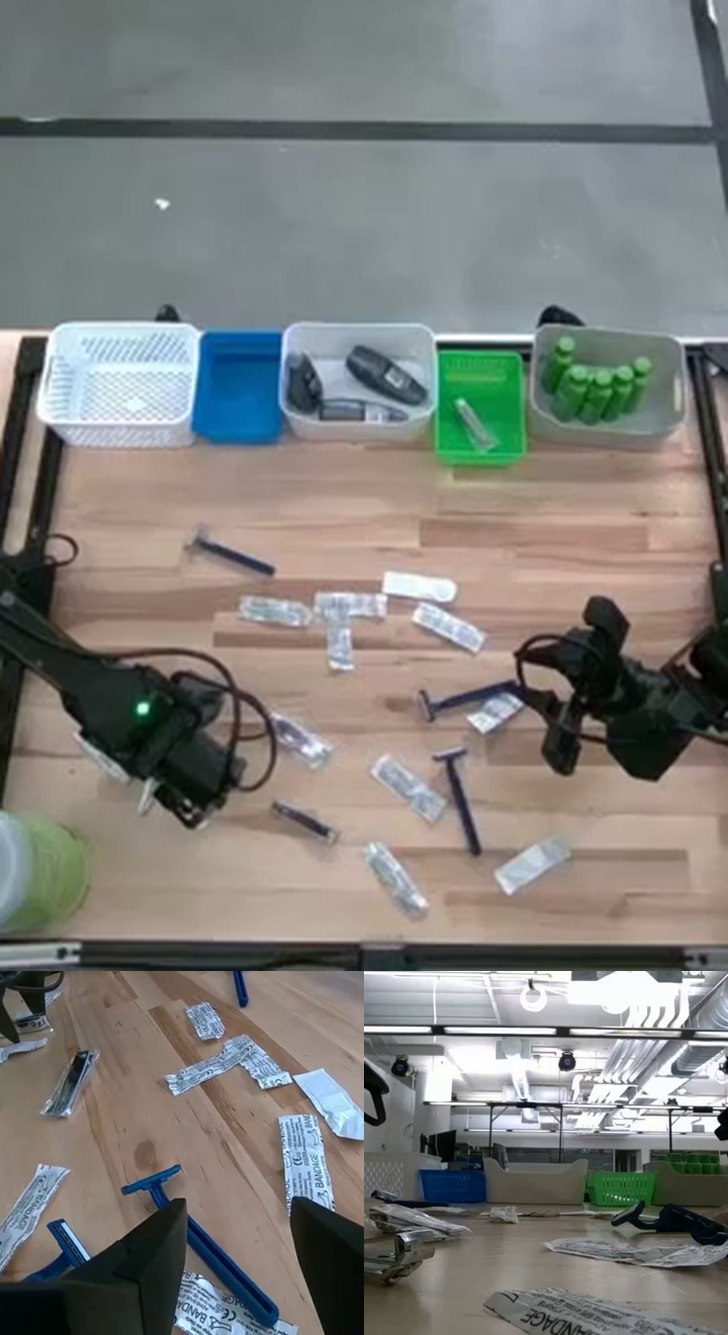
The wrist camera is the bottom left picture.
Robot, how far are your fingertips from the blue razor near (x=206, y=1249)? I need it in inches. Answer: 3.3 in
